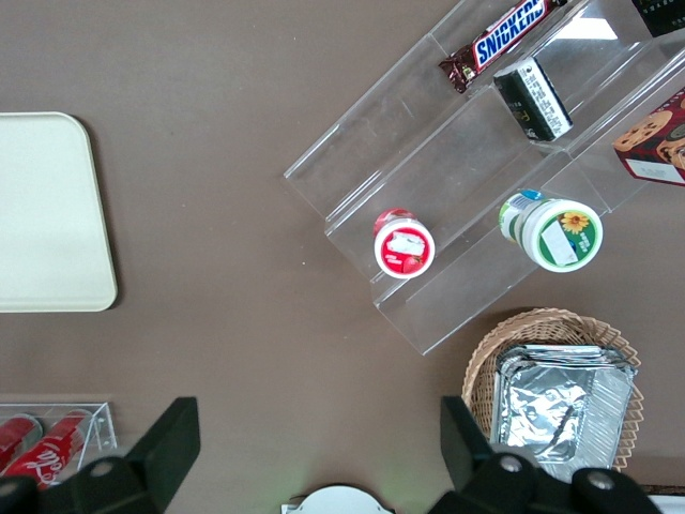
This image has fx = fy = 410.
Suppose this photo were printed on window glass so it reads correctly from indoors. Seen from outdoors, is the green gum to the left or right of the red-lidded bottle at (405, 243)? left
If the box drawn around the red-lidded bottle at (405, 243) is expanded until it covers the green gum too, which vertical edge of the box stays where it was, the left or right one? left
